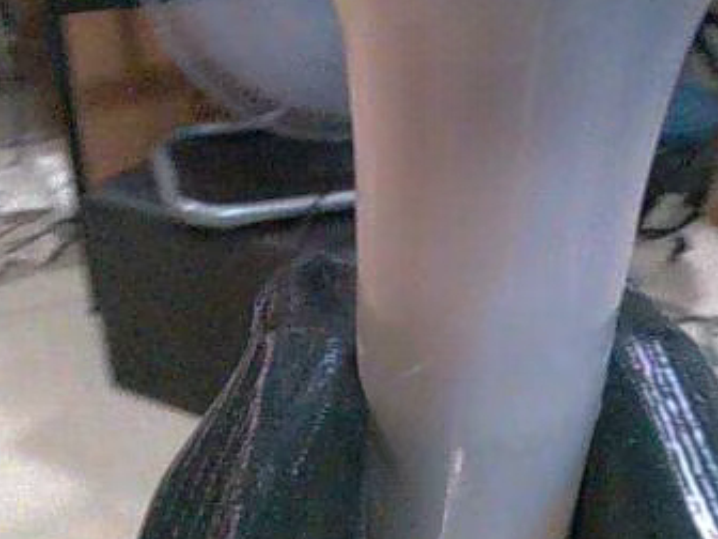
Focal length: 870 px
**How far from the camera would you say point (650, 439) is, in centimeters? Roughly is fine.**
7 centimeters

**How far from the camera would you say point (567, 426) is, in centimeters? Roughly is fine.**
7 centimeters

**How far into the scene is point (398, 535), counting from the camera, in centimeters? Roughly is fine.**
8 centimeters

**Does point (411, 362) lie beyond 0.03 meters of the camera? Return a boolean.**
True

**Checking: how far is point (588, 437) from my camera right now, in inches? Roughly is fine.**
3 inches

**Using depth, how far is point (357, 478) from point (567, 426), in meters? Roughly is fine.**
0.02 meters

